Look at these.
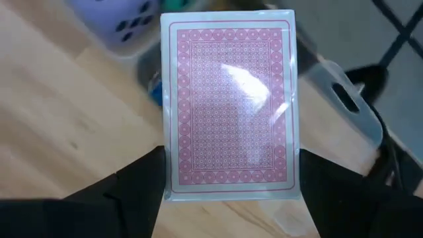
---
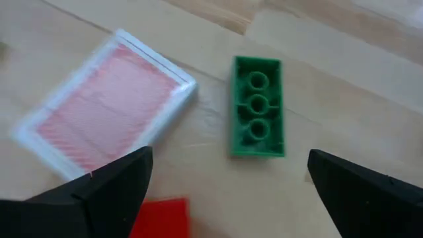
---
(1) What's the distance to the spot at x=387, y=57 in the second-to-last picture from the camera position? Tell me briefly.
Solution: Roughly 150.4 cm from the viewpoint.
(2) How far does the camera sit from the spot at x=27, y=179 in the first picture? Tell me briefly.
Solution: That's 25.7 cm.
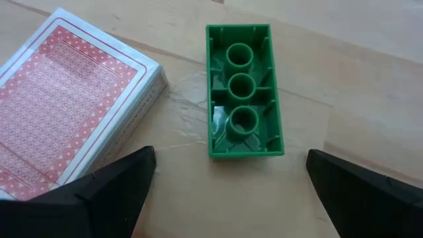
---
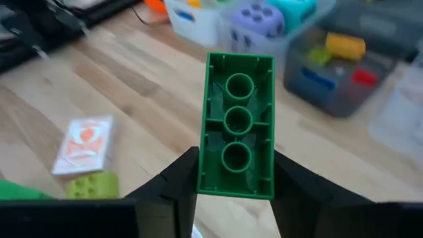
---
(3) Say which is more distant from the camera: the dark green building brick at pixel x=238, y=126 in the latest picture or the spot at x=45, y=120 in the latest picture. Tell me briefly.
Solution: The spot at x=45, y=120 in the latest picture is the more distant one.
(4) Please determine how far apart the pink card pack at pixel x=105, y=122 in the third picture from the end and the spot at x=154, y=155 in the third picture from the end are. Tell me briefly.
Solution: That's roughly 3.7 cm.
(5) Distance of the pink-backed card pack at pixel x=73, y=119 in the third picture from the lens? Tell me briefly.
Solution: It's roughly 9.1 cm from the lens.
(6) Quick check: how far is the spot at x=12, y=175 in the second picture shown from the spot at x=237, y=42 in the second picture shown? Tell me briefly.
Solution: I get 17.7 cm.
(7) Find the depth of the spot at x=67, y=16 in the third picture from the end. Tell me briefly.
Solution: Roughly 16.3 cm from the viewpoint.
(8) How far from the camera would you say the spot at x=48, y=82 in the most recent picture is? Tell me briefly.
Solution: Close to 41.8 cm.
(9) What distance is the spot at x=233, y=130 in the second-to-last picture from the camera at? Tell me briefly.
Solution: The depth is 9.6 cm.
